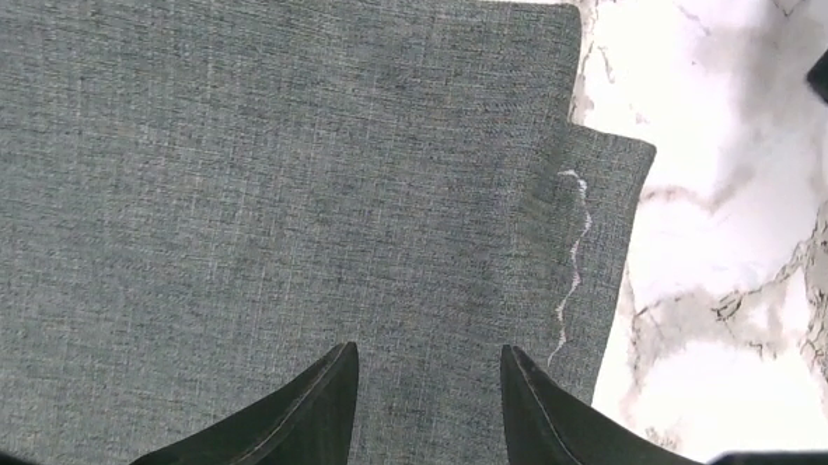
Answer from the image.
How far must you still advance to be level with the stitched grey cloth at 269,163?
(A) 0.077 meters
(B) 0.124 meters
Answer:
A
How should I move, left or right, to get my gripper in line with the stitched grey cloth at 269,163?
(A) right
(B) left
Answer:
B
